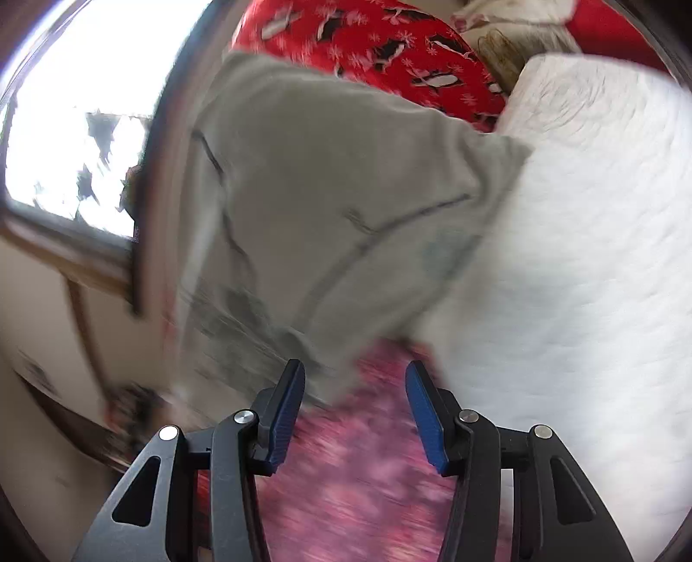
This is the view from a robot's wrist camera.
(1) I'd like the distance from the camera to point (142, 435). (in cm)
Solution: 64.0 cm.
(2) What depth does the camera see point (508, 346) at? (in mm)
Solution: 139 mm.
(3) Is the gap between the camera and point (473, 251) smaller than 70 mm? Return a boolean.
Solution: False
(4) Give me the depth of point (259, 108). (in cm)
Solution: 14.2 cm.
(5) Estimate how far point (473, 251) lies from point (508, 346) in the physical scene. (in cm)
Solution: 6.8 cm.
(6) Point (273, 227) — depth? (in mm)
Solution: 170 mm.
